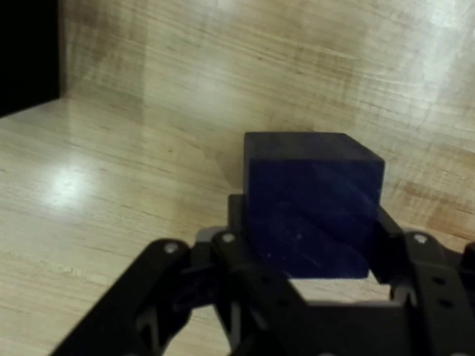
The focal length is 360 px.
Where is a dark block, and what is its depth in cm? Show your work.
Location: (313, 173)
Edge pixels: (246, 205), (379, 205)
Size in the image = 379 - 246 = 133 px
Real size ≈ 5.1 cm
Depth = focal length * real size / size in the image = 360 * 5.1 / 133 = 13.8 cm
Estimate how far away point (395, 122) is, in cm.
19.7
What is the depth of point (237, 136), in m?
0.20
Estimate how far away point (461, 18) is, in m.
0.18
